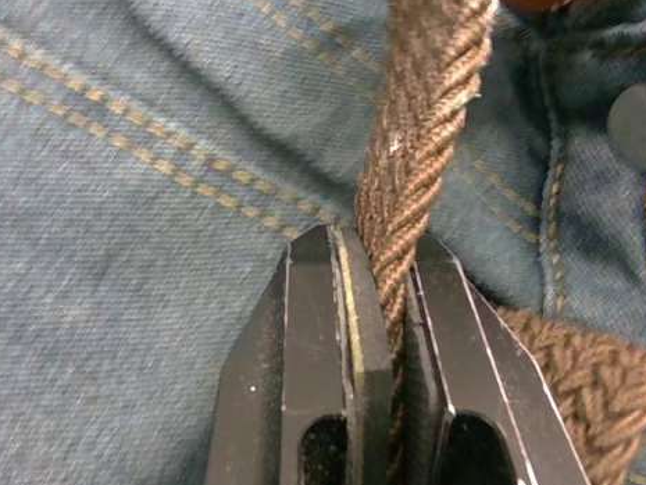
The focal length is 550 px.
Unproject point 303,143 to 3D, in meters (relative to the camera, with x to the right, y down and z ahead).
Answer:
(-0.004, -0.019, 0.104)

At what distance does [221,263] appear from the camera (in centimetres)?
9.9

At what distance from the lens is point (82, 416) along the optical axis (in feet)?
0.294

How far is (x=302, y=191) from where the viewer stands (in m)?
0.104

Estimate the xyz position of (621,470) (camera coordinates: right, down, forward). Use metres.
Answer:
(0.039, 0.030, 0.072)

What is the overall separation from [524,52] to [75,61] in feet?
0.285

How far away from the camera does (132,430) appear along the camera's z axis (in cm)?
9.0

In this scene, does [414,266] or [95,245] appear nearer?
[414,266]

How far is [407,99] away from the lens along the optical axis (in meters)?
0.072

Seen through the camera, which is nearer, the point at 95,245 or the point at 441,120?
the point at 441,120

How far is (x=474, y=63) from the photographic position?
65 millimetres

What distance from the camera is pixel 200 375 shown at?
0.310 feet

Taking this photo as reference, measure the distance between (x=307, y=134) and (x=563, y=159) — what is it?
0.163ft

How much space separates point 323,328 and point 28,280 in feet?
0.184

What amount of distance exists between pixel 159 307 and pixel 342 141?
0.148 feet

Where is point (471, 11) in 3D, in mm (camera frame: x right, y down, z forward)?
(17, -27, 63)

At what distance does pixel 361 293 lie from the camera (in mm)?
70

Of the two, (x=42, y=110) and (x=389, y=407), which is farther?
(x=42, y=110)

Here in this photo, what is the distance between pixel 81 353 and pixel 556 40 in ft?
0.339

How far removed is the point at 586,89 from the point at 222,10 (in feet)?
0.232

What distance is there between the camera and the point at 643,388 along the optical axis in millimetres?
75
